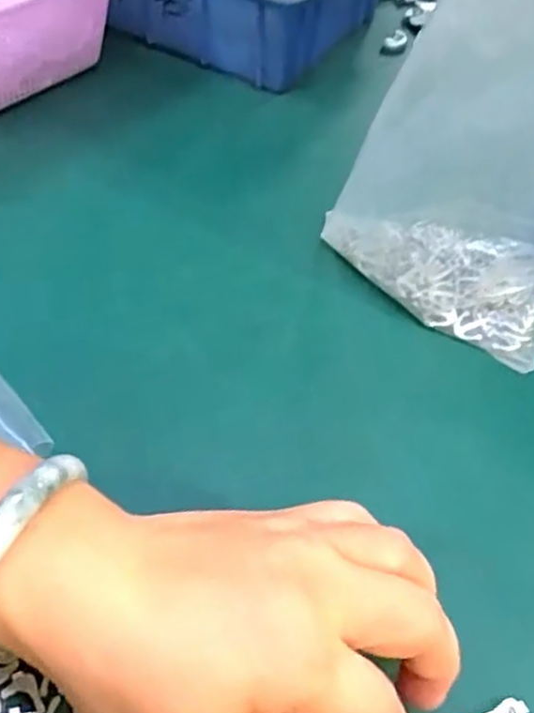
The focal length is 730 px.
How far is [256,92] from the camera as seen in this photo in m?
0.502

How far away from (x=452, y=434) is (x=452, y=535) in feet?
0.172

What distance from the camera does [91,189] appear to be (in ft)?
1.397

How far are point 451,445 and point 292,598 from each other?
5.89 inches

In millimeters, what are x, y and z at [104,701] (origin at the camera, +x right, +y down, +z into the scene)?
(-44, 93, 200)

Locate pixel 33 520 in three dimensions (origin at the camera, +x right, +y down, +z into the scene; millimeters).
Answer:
(-66, 46, 209)

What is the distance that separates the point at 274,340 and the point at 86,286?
10.4 centimetres

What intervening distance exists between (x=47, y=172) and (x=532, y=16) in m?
0.288

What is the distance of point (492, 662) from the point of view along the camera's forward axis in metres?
0.264

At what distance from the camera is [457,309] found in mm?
368

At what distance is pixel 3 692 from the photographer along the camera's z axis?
0.252 metres

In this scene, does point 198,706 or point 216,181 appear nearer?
point 198,706

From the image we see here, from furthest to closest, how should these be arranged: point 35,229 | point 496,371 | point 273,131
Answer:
1. point 273,131
2. point 35,229
3. point 496,371

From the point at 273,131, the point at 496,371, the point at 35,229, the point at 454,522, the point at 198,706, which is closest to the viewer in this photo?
the point at 198,706

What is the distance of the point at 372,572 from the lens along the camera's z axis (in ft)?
0.721

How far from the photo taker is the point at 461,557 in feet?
0.954

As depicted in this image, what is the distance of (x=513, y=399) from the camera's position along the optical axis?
1.134 ft

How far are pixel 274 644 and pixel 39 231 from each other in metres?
0.288

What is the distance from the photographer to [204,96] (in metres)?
0.497

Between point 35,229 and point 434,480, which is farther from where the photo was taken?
point 35,229

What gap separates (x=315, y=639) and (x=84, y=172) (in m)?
0.326

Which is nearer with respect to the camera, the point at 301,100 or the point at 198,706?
the point at 198,706

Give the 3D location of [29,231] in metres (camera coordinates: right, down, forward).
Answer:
(-0.132, -0.070, 0.409)
